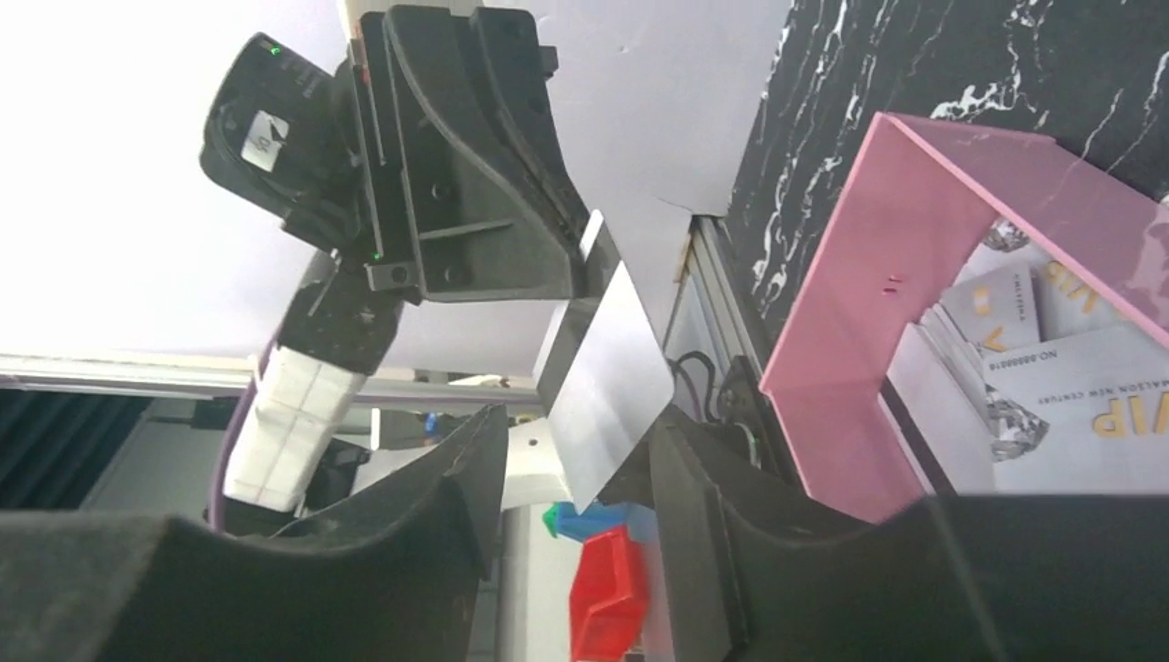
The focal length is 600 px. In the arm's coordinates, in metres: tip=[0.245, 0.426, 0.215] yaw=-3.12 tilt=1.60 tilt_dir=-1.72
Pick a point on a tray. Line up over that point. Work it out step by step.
Tray: at (1055, 374)
Going straight down, the gripper lands at: (616, 414)
Error right in the image: about -0.006 m (measured parallel to the ground, though from here the point appears right of the landing spot)
Error up in the image: about 0.047 m
Image right, in the arm's axes = (cos(yaw), sin(yaw)) = (cos(-3.12), sin(-3.12)) = (-1.000, -0.022)
Image up, in the arm's axes = (-sin(yaw), cos(yaw)) = (0.022, -1.000)
Move = error right * image right + error up * image up = -0.006 * (-1.000, -0.022) + 0.047 * (0.022, -1.000) = (0.007, -0.047) m
New position = tip + move = (0.245, 0.426) + (0.007, -0.047) = (0.252, 0.379) m
Distance to move = sqrt(0.007^2 + (-0.047)^2) = 0.048 m
Already lined up (within 0.02 m)? 0.048 >= 0.02, so no
